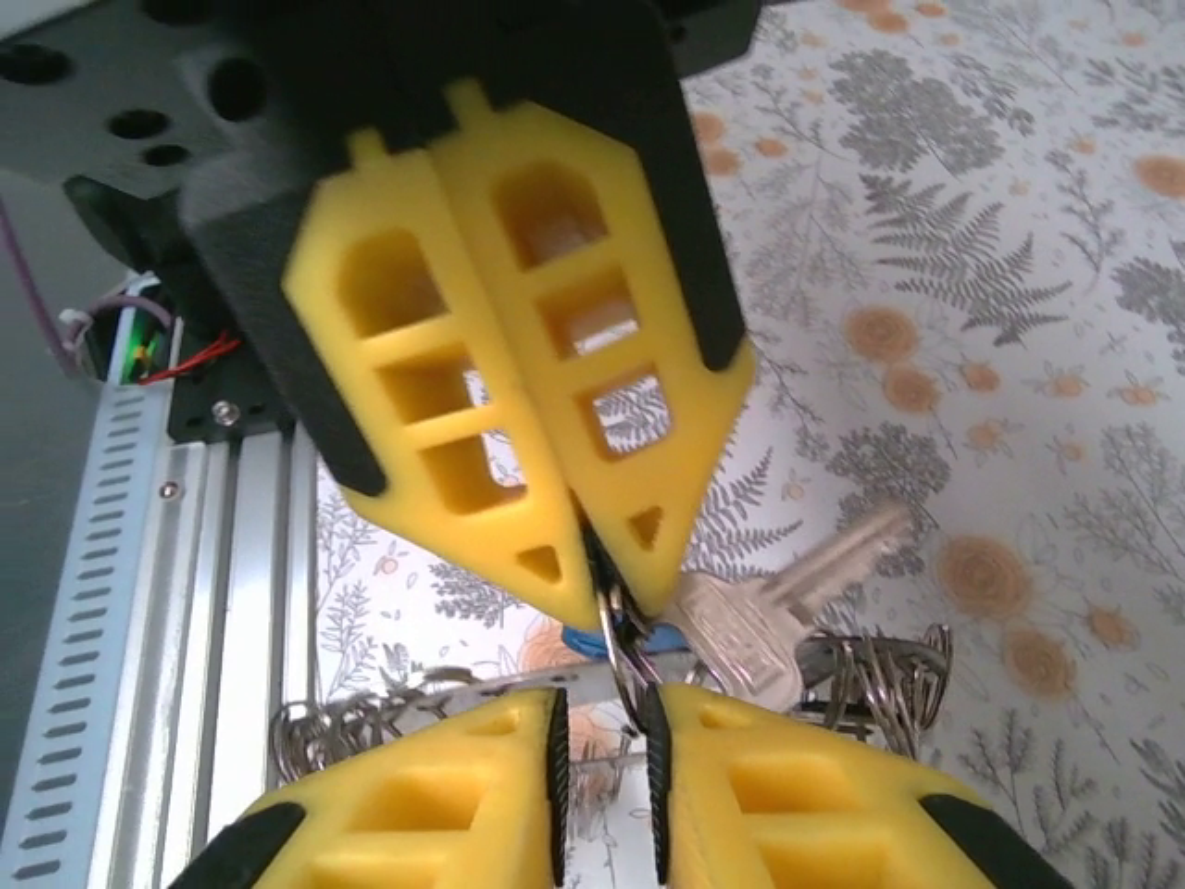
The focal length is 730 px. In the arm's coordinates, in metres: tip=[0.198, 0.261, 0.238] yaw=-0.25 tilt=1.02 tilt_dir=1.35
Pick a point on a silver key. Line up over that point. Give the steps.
Silver key: at (747, 628)
Where the gripper would land: (630, 848)
Offset right in the picture ≈ 0.020 m
Offset up in the picture ≈ 0.012 m
Picture right, in the arm's axes = (cos(yaw), sin(yaw)) = (cos(-0.25), sin(-0.25)) = (0.969, -0.247)
Picture up, in the arm's axes = (-sin(yaw), cos(yaw)) = (0.247, 0.969)
Move = offset right · picture right + offset up · picture up = 0.020 · (0.969, -0.247) + 0.012 · (0.247, 0.969) = (0.022, 0.007) m
New position = tip + move = (0.198, 0.261) + (0.022, 0.007) = (0.220, 0.268) m
Length of the move = √(0.022² + 0.007²) = 0.023 m
Lined up already (within 0.02 m)? 0.023 ≥ 0.02, so no
